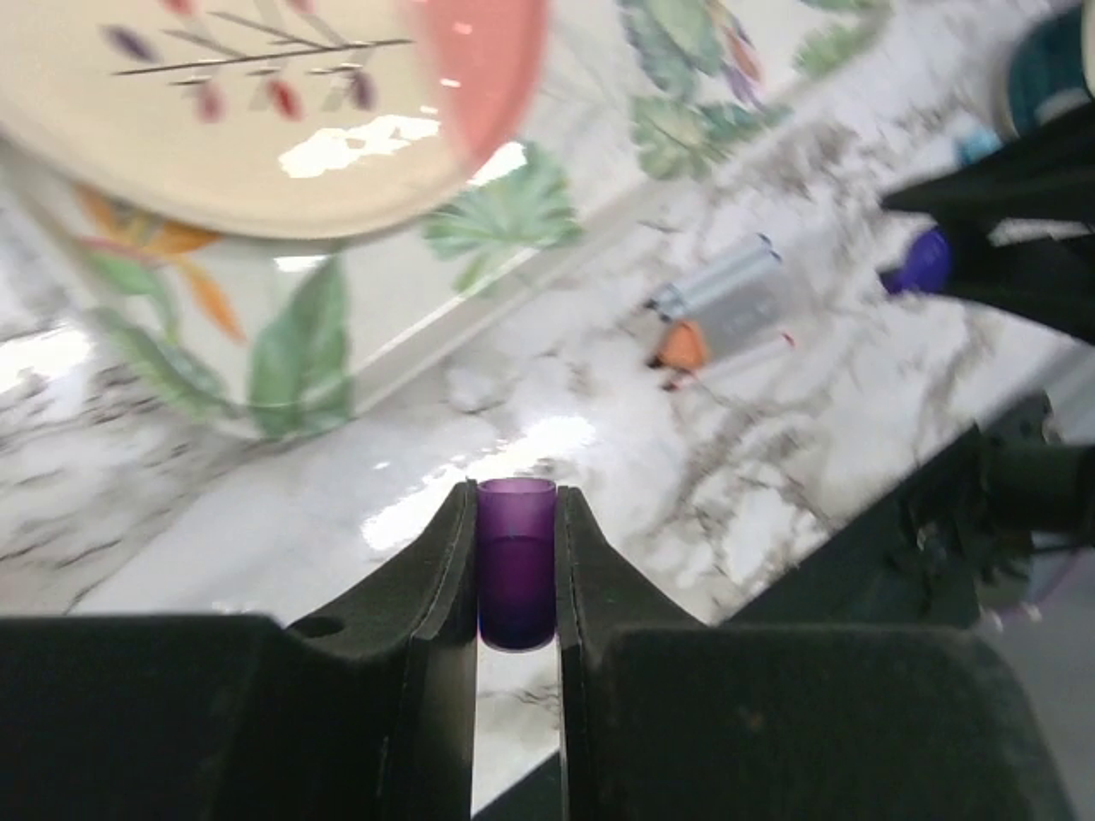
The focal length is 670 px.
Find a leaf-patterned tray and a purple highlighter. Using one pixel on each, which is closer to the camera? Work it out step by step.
Leaf-patterned tray: at (271, 337), depth ≈ 22.2 cm
Purple highlighter: at (515, 531), depth ≈ 11.6 cm
Comparison: 11.6 < 22.2
Closer: purple highlighter
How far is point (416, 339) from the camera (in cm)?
24.7
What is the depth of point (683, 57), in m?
0.32
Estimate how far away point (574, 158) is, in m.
0.28
